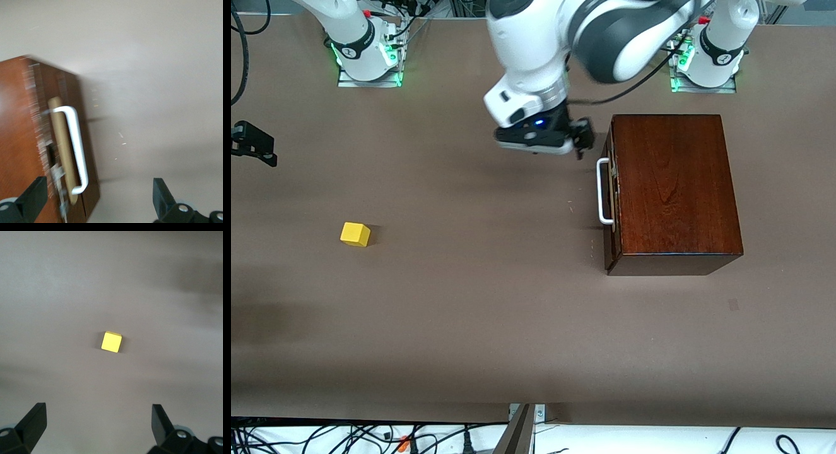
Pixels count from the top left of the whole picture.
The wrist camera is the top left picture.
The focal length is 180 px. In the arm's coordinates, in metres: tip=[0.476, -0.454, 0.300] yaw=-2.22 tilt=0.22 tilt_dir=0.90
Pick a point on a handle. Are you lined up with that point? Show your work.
Handle: at (75, 144)
Going straight down, the gripper lands at: (134, 127)
Offset right in the image ≈ -0.090 m
Offset up in the image ≈ -0.007 m
Image right, in the arm's axes = (cos(yaw), sin(yaw)) = (cos(-2.22), sin(-2.22)) = (-0.605, -0.797)
Image up, in the arm's axes = (-sin(yaw), cos(yaw)) = (0.797, -0.605)
Move = offset right × image right + offset up × image up = -0.090 × (-0.605, -0.797) + (-0.007) × (0.797, -0.605) = (0.049, 0.076) m
Target = tip + move = (0.476, -0.454) + (0.049, 0.076) = (0.525, -0.378) m
Distance to move = √(0.049² + 0.076²) = 0.090 m
Lined up (within 0.02 m)? 0.090 ≥ 0.02, so no
